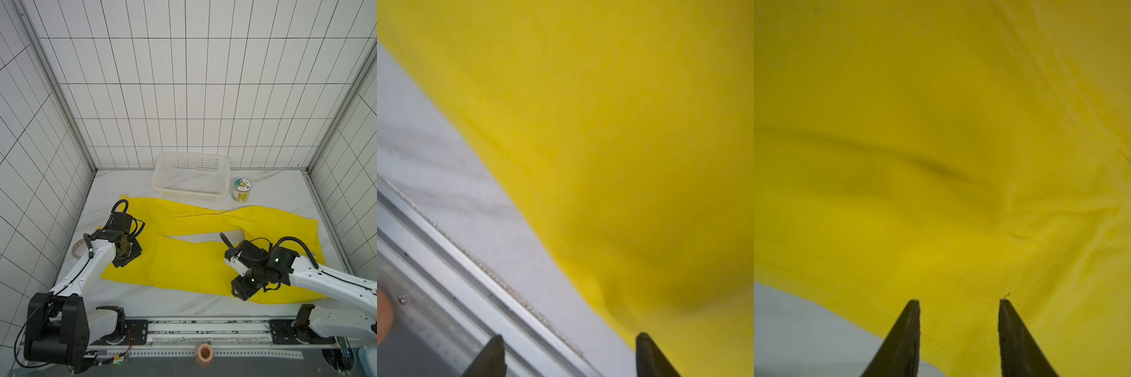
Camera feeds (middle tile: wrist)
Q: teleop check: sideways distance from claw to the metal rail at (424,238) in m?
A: 0.114 meters to the left
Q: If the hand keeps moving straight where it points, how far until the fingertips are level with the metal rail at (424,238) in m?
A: 0.100 meters
